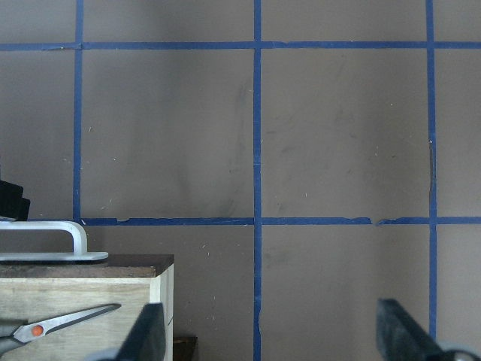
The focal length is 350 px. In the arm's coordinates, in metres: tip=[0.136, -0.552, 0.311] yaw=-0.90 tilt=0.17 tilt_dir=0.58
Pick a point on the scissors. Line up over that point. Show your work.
Scissors: at (17, 332)
Going straight down, the gripper lands at: (250, 240)
Error right in the picture ≈ -0.195 m
Error up in the picture ≈ -0.052 m
Picture right, in the arm's axes = (cos(yaw), sin(yaw)) = (cos(-0.90), sin(-0.90)) = (0.622, -0.783)
Picture up, in the arm's axes = (-sin(yaw), cos(yaw)) = (0.783, 0.622)
Move = error right × picture right + error up × picture up = -0.195 × (0.622, -0.783) + (-0.052) × (0.783, 0.622) = (-0.162, 0.120) m
Target = tip + move = (0.136, -0.552) + (-0.162, 0.120) = (-0.026, -0.432) m
Length of the move = √((-0.162)² + 0.120²) = 0.202 m
Already lined up (within 0.02 m)? 0.202 ≥ 0.02, so no
